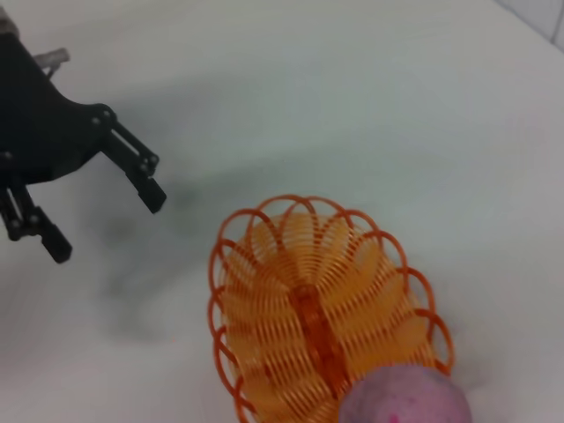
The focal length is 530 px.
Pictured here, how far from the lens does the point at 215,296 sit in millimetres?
315

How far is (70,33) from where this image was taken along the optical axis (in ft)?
1.958

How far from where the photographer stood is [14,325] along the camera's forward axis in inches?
14.19

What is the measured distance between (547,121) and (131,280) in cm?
35.8

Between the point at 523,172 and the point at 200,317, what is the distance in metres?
0.267

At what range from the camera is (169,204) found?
42.2 cm

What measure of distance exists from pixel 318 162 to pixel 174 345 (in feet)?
0.615

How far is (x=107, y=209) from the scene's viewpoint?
423 millimetres

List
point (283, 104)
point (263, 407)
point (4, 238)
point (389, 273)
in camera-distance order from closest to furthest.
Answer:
1. point (263, 407)
2. point (389, 273)
3. point (4, 238)
4. point (283, 104)

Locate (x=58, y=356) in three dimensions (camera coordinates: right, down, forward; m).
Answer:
(-0.146, 0.092, 0.343)

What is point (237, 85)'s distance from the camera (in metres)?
0.515

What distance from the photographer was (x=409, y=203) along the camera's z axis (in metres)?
0.404

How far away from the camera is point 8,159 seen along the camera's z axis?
32.2 centimetres

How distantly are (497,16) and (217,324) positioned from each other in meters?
0.436

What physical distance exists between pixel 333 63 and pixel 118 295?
303 mm

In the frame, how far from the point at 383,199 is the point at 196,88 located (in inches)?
8.78

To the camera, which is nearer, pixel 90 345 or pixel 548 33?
pixel 90 345

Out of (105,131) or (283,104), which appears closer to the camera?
(105,131)

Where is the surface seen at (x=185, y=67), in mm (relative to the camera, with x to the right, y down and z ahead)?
(-103, -147, 540)

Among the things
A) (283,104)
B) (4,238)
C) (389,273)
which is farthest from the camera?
(283,104)

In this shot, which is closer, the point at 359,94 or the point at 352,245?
the point at 352,245

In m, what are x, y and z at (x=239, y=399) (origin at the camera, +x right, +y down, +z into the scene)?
(-0.025, 0.095, 0.273)

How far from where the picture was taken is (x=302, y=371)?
31.6 centimetres
